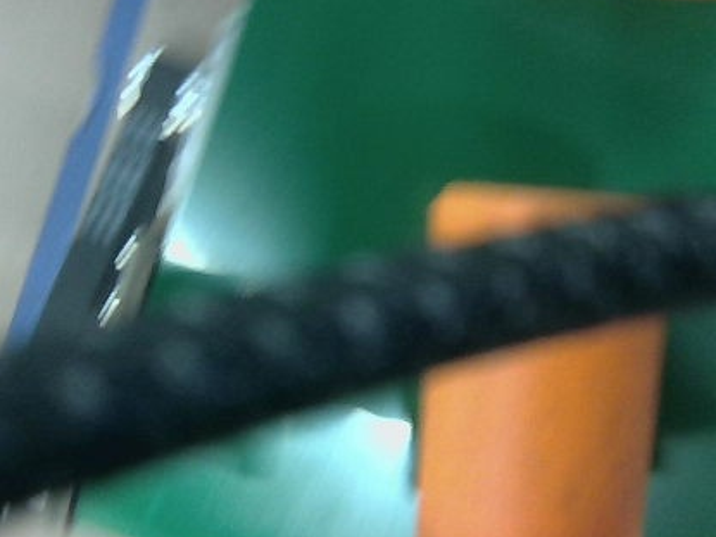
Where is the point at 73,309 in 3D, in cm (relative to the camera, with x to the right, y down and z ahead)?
(-9.5, 1.4, 27.2)

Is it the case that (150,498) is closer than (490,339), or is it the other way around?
(490,339)

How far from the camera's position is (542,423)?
15.6cm

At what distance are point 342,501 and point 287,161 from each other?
0.083 m

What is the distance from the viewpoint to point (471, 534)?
0.535 feet

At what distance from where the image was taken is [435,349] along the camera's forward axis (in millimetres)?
111

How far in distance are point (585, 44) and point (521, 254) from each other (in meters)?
0.083

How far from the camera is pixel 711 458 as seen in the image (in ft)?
0.612

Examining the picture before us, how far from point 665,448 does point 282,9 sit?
0.135m

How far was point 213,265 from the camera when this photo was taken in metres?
0.190

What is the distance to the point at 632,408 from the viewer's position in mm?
160

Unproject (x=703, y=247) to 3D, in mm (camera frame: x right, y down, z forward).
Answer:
(53, -3, 122)

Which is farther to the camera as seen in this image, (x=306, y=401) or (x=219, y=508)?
(x=219, y=508)

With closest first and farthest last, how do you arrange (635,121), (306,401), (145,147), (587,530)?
1. (306,401)
2. (587,530)
3. (635,121)
4. (145,147)

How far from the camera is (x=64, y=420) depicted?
0.096 meters

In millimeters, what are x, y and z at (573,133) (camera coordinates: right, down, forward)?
(49, -31, 181)

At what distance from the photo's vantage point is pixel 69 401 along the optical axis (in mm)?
97

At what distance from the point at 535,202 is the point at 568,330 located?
53 mm

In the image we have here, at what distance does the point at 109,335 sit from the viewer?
103 mm

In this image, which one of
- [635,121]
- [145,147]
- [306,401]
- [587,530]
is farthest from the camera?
[145,147]

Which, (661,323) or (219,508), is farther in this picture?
(219,508)

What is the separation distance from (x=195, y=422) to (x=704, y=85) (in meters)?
0.139

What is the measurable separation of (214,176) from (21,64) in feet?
0.368
